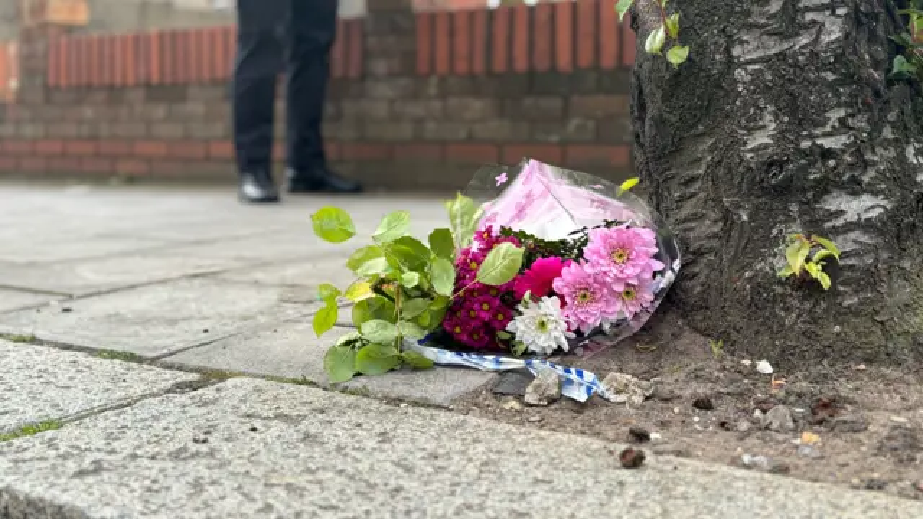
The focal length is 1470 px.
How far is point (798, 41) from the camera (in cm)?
160.0
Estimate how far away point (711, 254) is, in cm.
168.0
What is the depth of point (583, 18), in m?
3.911
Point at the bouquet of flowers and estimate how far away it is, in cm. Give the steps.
Position in the image: (502, 273)
Opposite edges: (315, 316), (672, 238)
Apparent size = √((672 − 315)² + (316 − 238)²) = 365 px
Actual size ≈ 42.5 cm
Distance = focal length × actual size ÷ apparent size = 1470 × 42.5 ÷ 365 = 171.2 cm
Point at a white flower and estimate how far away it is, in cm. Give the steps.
Position in the image: (541, 326)
Opposite edges: (519, 306), (567, 348)
Apparent size = √((567 − 519)² + (348 − 306)²) = 64 px
Actual size ≈ 7.2 cm
Distance = focal length × actual size ÷ apparent size = 1470 × 7.2 ÷ 64 = 165.4 cm
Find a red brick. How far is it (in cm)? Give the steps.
Position in the image: (501, 39)
Opposite edges: (499, 72), (504, 6)
Apparent size = √((504 − 499)² + (72 − 6)²) = 66 px
Actual size ≈ 18.5 cm
Distance = focal length × actual size ÷ apparent size = 1470 × 18.5 ÷ 66 = 412.0 cm
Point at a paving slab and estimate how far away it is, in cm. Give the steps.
Position in the image: (307, 365)
Opposite edges: (163, 359), (492, 379)
Apparent size = √((492 − 163)² + (379 − 359)²) = 330 px
Actual size ≈ 39.4 cm
Distance = focal length × actual size ÷ apparent size = 1470 × 39.4 ÷ 330 = 175.5 cm
